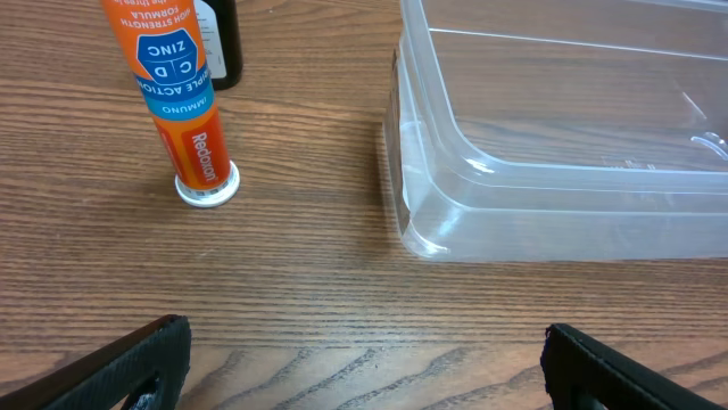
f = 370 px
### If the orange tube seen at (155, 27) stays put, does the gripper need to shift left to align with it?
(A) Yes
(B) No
A

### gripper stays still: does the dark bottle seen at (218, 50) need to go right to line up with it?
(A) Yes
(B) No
A

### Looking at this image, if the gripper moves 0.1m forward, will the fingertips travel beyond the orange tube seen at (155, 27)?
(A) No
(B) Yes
B

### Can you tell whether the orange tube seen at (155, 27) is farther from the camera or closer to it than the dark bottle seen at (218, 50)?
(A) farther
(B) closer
B

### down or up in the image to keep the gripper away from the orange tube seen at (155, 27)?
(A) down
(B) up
A

